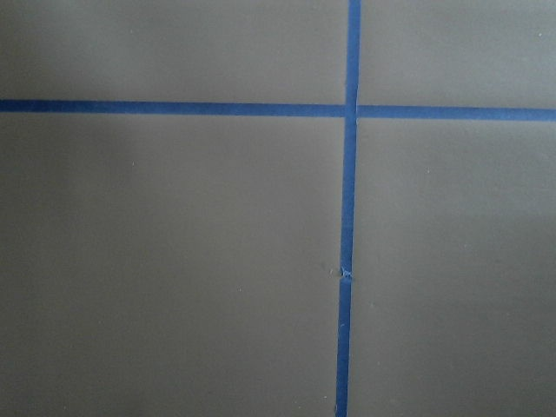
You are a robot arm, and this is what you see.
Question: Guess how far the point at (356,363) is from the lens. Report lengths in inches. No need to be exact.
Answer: 14

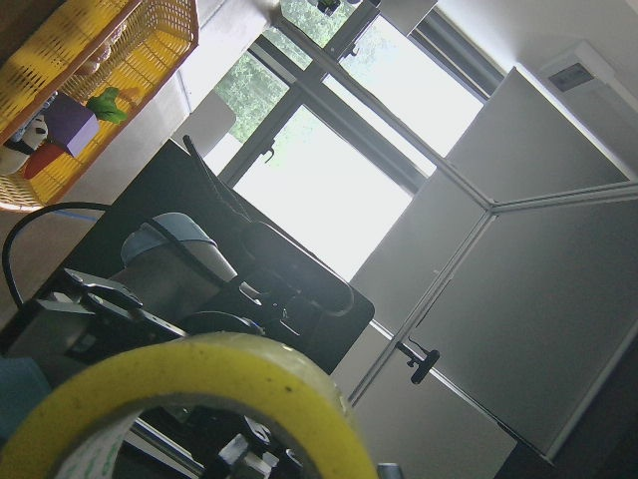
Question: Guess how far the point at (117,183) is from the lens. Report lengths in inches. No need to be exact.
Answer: 49

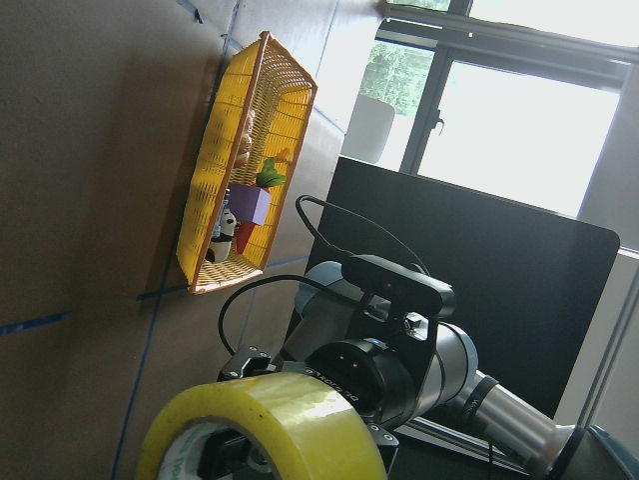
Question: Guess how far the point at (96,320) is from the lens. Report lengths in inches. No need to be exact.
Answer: 24

